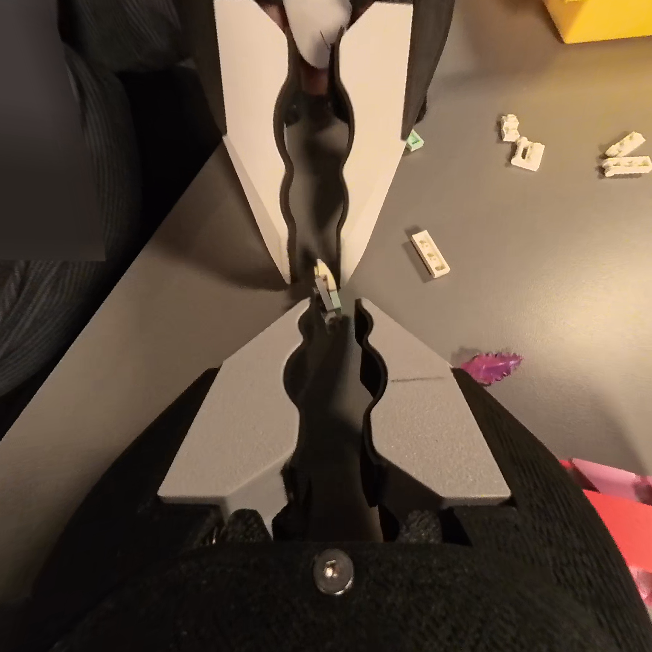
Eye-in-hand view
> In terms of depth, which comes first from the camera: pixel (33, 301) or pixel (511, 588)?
Pixel (511, 588).
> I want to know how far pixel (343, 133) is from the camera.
20.0 cm.
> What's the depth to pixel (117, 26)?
24.7 cm.
